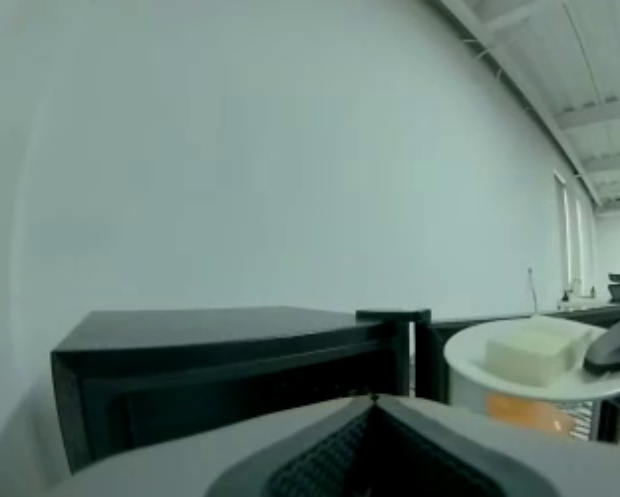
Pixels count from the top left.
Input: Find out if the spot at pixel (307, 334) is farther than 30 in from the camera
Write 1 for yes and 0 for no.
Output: 0
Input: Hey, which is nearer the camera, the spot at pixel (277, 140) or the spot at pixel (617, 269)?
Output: The spot at pixel (277, 140).
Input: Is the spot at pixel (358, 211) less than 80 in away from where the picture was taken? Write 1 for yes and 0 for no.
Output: 1
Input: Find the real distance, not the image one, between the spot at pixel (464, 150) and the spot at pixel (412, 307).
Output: ~38.0 in.
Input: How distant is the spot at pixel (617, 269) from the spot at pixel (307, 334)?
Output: ~195.9 in.
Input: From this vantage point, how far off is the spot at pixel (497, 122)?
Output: ~69.6 in.
